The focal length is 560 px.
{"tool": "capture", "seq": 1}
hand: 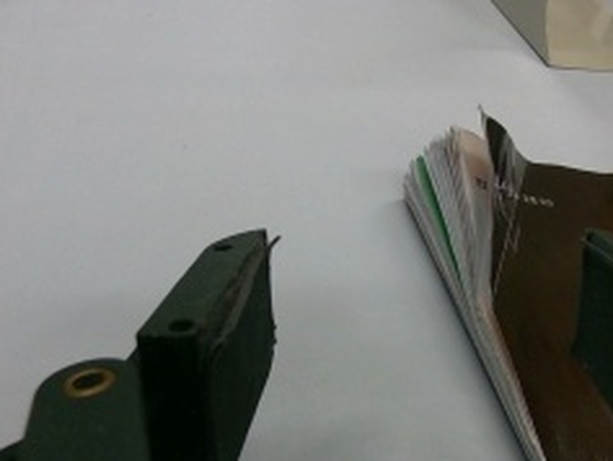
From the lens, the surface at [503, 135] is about 6.5 in away.
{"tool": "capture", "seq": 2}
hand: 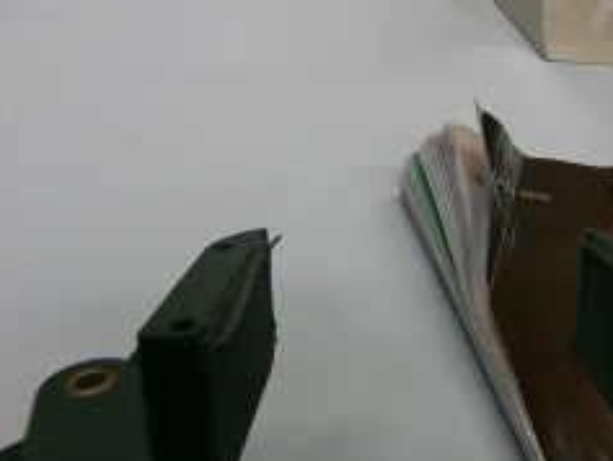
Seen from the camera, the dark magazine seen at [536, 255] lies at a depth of 6.3 in.
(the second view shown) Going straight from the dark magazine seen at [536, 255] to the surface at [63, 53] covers 7.8 in.
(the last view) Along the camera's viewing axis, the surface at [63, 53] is 9.4 in out.
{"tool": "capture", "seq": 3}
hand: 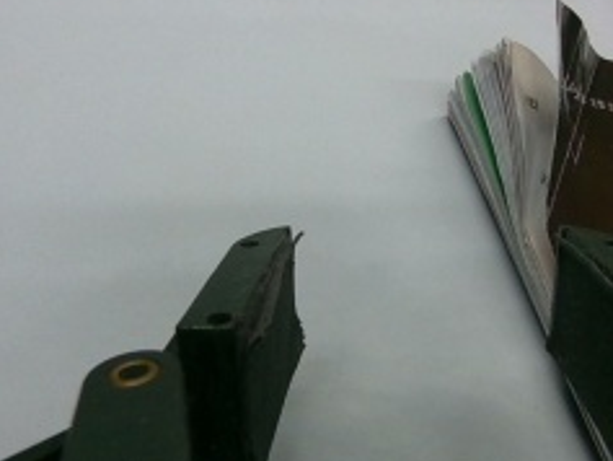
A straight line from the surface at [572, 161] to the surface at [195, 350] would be 4.7 in long.
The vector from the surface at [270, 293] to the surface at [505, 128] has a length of 3.5 in.
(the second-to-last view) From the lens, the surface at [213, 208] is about 7.0 in away.
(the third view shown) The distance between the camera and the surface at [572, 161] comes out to 5.7 in.
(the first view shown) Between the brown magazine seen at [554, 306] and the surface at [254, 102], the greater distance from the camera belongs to the surface at [254, 102].
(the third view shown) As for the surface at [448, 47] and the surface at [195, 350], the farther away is the surface at [448, 47].
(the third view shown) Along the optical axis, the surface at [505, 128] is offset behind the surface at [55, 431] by 1.2 in.
